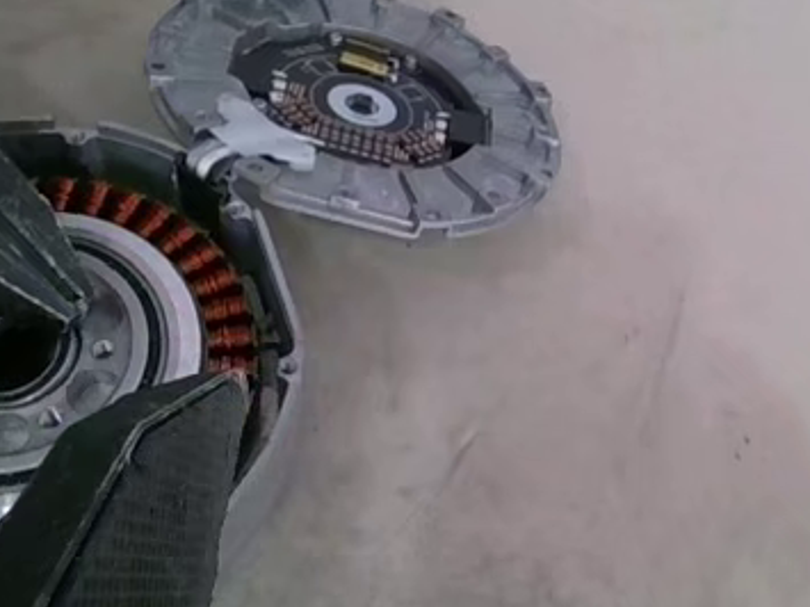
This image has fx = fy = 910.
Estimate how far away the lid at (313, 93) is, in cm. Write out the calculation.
Actual span ≈ 7.3 cm
Opposite edges: (152, 43), (557, 169)
Apparent span = √((557 - 152)² + (169 - 43)²) = 424 px
Depth = focal length · actual span / apparent span = 910 · 7.3 / 424 = 15.7 cm
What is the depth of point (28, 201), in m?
0.12
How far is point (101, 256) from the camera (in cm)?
12.7
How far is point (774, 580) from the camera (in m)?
0.14
